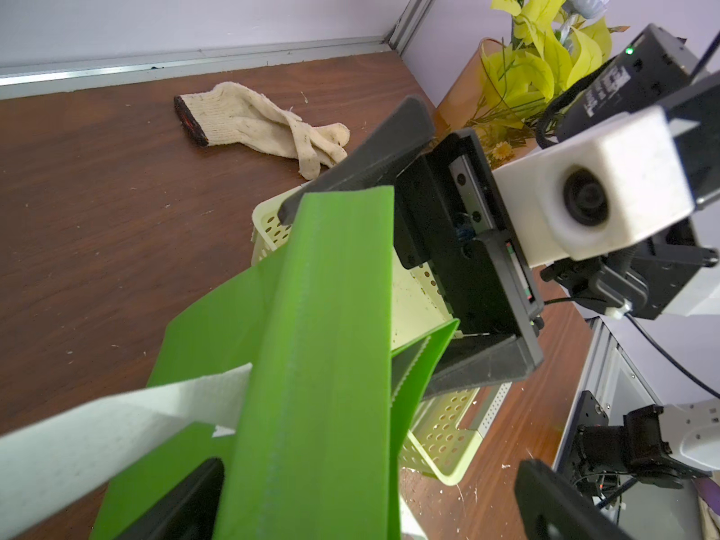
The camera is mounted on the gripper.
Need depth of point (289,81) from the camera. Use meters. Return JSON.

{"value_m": 0.478}

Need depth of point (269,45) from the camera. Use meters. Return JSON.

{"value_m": 0.479}

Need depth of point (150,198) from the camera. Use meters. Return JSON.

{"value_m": 0.318}

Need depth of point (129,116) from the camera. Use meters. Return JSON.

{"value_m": 0.343}

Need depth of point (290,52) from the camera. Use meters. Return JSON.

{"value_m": 0.501}

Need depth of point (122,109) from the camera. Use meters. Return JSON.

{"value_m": 0.342}

